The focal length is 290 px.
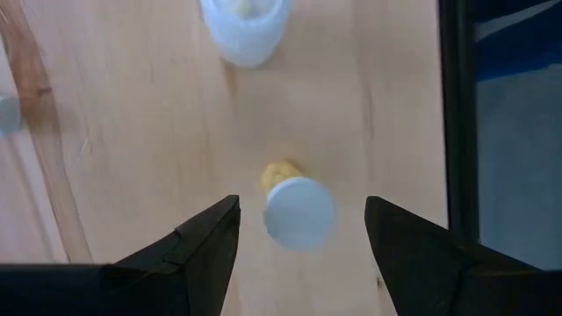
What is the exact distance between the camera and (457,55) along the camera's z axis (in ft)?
0.563

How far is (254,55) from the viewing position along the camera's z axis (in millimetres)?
128

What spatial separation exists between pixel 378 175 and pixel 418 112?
0.046m

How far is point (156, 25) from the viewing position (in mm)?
146

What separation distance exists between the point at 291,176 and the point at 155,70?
0.093m

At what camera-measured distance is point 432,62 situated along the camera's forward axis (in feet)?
0.563

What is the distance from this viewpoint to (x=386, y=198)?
0.603 feet

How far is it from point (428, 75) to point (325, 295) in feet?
0.511

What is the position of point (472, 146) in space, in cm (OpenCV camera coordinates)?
(12.2, -0.9, 18.1)

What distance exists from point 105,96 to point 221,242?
11.7cm

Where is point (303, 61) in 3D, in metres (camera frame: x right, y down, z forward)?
(0.011, -0.056, 0.160)

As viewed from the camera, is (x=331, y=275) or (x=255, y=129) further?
(x=331, y=275)

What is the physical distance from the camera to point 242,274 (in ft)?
0.585

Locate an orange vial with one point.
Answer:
(298, 206)

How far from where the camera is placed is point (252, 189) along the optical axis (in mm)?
169

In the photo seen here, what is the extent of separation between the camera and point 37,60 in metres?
0.141

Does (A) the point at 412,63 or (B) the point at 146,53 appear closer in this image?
(B) the point at 146,53
